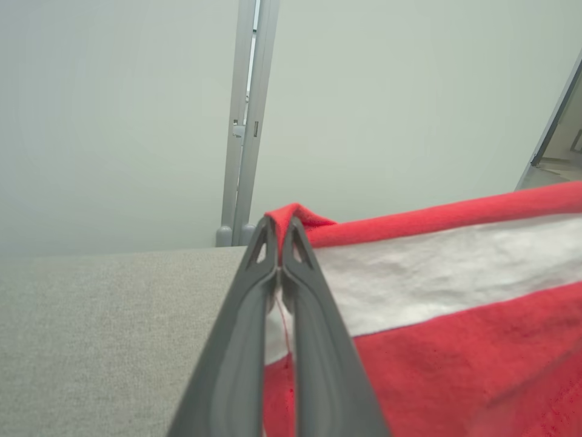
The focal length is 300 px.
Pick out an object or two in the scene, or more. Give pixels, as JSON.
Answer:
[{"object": "garment", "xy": [487, 315]}]

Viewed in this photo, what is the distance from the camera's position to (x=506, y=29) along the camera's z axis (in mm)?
749

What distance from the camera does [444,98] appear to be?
2.573 feet

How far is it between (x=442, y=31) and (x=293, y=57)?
0.377 m

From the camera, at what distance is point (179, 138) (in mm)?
591

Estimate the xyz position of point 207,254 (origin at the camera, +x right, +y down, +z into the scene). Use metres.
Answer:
(-0.118, 0.050, 0.417)

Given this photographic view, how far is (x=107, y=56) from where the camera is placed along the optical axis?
0.478m

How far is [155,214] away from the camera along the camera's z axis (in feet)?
2.125

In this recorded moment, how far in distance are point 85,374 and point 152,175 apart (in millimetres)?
456

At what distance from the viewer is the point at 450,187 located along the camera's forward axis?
95.0cm

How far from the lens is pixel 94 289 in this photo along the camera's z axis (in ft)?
1.023

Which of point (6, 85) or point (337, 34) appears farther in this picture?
point (337, 34)

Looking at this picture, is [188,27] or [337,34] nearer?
[188,27]

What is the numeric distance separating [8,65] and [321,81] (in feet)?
1.905

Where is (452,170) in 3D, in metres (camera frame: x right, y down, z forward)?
(0.487, -0.147, 0.918)

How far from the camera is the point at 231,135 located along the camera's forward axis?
24.88 inches

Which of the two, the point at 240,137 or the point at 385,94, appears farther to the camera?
the point at 385,94

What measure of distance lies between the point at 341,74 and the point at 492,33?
43.0 cm
